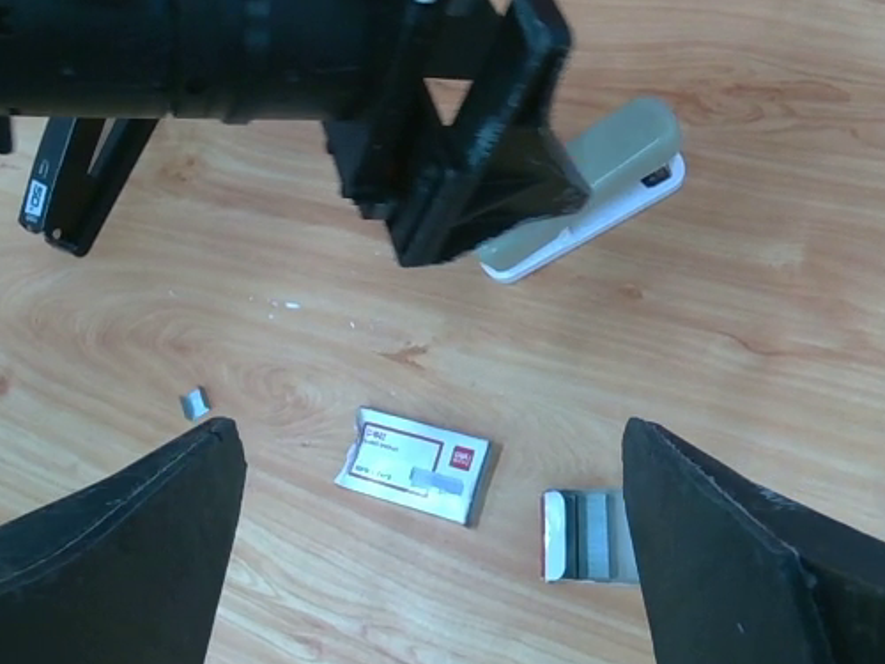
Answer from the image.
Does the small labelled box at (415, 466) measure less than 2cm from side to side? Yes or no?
No.
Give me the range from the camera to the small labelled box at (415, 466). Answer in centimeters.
35.0cm.
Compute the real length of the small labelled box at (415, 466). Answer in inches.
2.6in.
